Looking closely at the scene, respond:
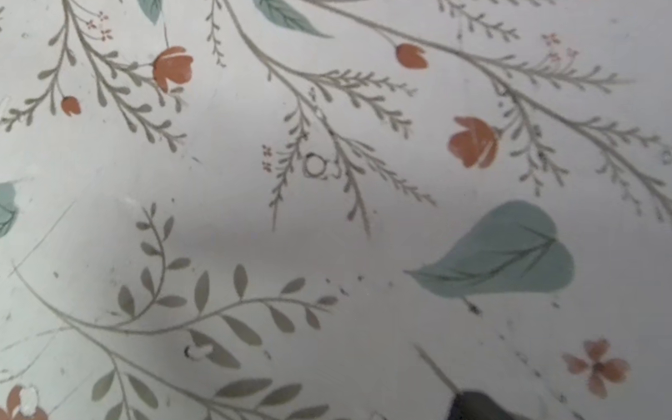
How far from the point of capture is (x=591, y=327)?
14.8 cm

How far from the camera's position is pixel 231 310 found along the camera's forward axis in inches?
5.56

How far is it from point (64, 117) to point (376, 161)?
85 mm

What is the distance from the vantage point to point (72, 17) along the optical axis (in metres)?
0.146

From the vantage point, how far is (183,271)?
0.463 feet

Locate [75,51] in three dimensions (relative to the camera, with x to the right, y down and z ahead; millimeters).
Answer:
(-74, -42, 145)

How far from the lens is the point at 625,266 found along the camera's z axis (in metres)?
0.150

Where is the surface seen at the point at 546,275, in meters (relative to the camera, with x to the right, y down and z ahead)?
(0.044, 0.012, 0.149)

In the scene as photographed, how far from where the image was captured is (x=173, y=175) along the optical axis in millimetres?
144

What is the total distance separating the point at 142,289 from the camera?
0.140 m

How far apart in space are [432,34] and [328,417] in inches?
3.59

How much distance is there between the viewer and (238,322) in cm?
14.1

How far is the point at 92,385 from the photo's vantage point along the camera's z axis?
13.6cm

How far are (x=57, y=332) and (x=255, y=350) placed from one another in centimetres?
5.1

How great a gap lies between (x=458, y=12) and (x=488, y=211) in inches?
1.88

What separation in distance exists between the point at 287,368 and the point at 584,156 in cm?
8.4

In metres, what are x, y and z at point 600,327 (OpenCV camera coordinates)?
(0.053, 0.022, 0.148)

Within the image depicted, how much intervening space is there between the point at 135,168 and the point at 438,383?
8.6 cm
